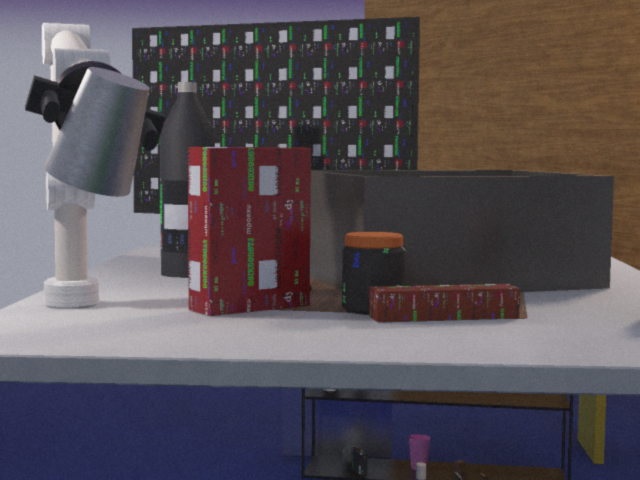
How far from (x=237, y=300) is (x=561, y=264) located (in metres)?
0.516

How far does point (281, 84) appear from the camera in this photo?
186.3cm

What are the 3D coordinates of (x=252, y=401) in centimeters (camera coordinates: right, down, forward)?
(-29.9, 71.5, 455.4)

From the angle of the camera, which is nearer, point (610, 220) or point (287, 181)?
point (287, 181)

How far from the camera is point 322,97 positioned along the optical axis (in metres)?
1.834

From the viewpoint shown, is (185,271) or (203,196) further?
(185,271)

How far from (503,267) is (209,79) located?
2.357 ft

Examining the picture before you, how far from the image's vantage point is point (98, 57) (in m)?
1.128

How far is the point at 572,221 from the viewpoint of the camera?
1.526 m

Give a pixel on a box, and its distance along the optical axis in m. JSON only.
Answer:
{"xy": [248, 229], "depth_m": 1.303}

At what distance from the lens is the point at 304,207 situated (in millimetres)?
1350

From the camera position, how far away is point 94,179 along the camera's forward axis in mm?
902

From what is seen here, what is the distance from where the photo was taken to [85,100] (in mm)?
896

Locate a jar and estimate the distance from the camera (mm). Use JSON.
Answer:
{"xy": [370, 267], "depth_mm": 1289}

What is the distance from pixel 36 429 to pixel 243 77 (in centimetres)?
262.8

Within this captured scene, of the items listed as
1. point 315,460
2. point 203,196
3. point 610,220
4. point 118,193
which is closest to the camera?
point 118,193

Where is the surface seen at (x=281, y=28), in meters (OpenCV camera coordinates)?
(-0.069, -0.381, 1.853)

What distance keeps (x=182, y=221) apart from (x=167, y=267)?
0.080m

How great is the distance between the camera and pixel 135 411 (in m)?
4.371
